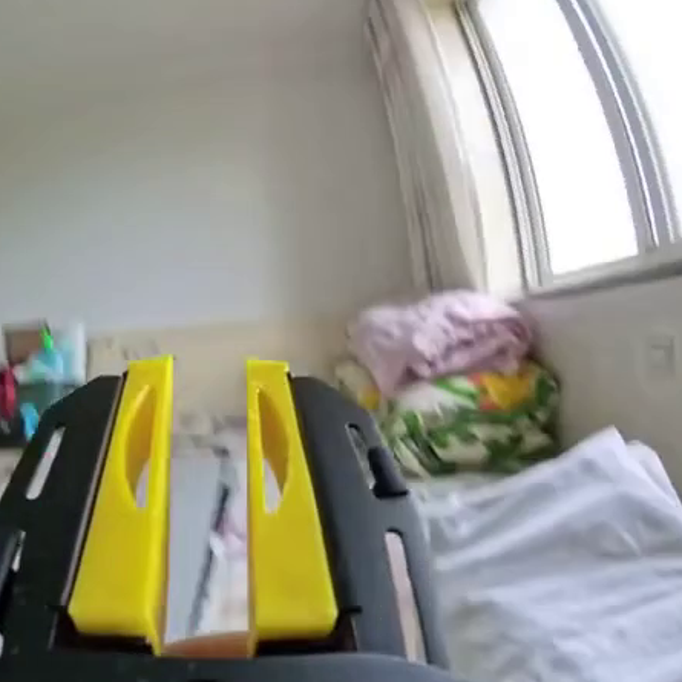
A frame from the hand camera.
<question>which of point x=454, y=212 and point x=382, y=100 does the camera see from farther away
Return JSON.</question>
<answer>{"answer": "point x=382, y=100"}</answer>
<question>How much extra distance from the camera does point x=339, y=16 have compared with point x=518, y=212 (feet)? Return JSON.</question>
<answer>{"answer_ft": 1.7}</answer>
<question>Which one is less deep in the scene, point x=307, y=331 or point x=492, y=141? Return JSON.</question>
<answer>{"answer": "point x=492, y=141"}</answer>
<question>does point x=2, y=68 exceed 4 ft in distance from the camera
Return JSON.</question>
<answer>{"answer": true}</answer>
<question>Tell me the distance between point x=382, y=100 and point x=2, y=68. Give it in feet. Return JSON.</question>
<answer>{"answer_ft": 11.0}</answer>
